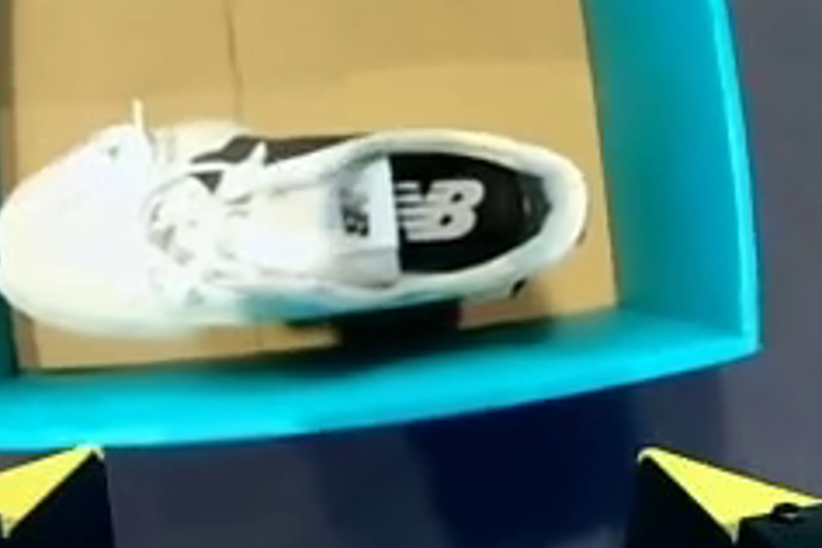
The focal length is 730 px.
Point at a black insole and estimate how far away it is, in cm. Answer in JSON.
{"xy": [469, 209], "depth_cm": 36.1}
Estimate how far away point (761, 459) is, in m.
0.43
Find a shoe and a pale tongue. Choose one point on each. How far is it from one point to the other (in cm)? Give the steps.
Shoe: at (168, 230), depth ≈ 30.4 cm
Pale tongue: at (331, 230), depth ≈ 30.2 cm
Gap in the image plane ≈ 7.0 cm
Depth gap = 30.4 - 30.2 = 0.2 cm
Straight-line distance = √(gap in the image plane² + depth gap²) = √(7.0² + 0.2²) = 7.0 cm
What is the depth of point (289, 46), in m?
0.41
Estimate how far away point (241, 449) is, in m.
0.40
